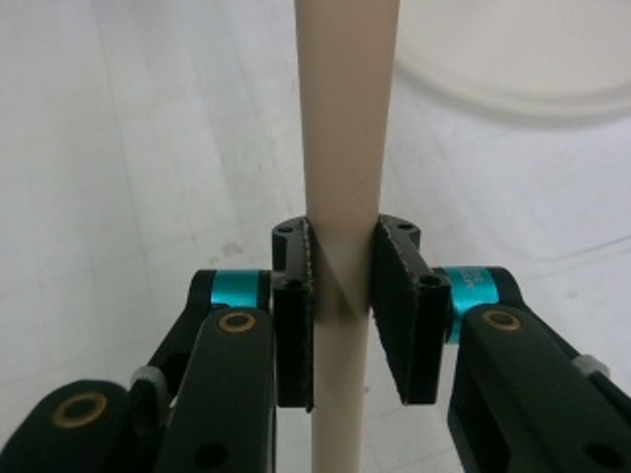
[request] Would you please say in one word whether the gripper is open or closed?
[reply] Closed
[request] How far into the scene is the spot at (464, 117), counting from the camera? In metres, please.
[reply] 0.224
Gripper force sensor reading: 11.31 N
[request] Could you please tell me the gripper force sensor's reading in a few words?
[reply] 11.31 N
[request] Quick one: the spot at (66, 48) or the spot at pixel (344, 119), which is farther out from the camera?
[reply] spot at (66, 48)
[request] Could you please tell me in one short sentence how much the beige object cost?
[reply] I can't tell its price from the photo.
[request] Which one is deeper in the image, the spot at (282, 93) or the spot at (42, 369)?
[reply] spot at (282, 93)
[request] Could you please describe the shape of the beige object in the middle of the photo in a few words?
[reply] Long, straight and narrow
